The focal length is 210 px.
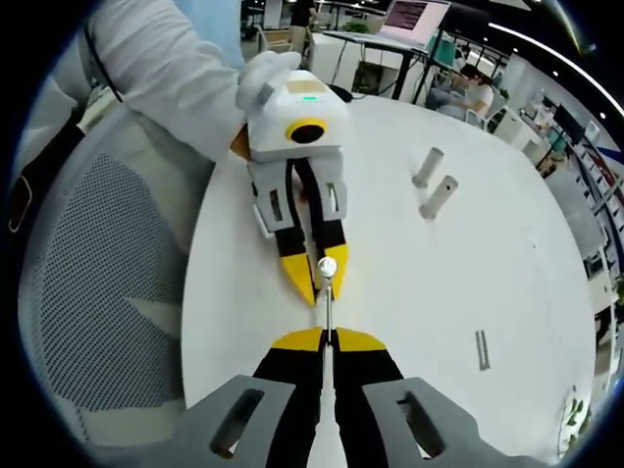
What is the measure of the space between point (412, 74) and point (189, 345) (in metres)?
2.233

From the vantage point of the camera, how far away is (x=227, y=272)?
0.190 m

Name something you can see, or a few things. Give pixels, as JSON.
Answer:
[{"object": "cotter pin", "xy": [329, 306]}]

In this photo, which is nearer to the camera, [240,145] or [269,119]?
[269,119]

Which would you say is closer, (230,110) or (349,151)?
(230,110)

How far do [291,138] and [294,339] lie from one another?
4.59 inches

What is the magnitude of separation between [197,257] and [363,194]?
208 millimetres

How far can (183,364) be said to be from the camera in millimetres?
136

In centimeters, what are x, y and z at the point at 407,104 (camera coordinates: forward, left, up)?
(46.8, -27.0, 37.8)

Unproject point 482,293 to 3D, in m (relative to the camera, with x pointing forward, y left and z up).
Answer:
(0.189, -0.214, -0.076)

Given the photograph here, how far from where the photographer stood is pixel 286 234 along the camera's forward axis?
16.2 centimetres

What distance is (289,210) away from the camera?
0.165 meters

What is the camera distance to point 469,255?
0.714ft

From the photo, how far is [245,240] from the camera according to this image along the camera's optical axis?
209 millimetres

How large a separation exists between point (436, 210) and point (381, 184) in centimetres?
8.2

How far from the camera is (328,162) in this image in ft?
0.570

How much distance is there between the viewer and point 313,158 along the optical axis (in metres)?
0.171

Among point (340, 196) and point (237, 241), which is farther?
point (237, 241)
